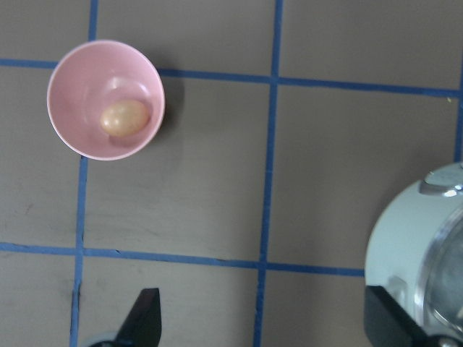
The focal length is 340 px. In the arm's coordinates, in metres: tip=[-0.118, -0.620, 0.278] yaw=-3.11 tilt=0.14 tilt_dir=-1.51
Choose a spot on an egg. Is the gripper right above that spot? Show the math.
Egg: pixel (124, 117)
Spot straight below the gripper: (246, 224)
Gap right in the picture: about -0.144 m
Gap up in the picture: about 0.136 m
Picture right, in the arm's axes = (cos(yaw), sin(yaw)) = (cos(-3.11), sin(-3.11)) = (-1.000, -0.032)
Picture up, in the arm's axes = (-sin(yaw), cos(yaw)) = (0.032, -1.000)
Move = gap right * picture right + gap up * picture up = -0.144 * (-1.000, -0.032) + 0.136 * (0.032, -1.000) = (0.148, -0.131) m
Target = tip + move = (-0.118, -0.620) + (0.148, -0.131) = (0.030, -0.751) m
Distance to move = sqrt(0.148^2 + (-0.131)^2) = 0.198 m
Lined up (within 0.02 m)? 0.198 >= 0.02, so no
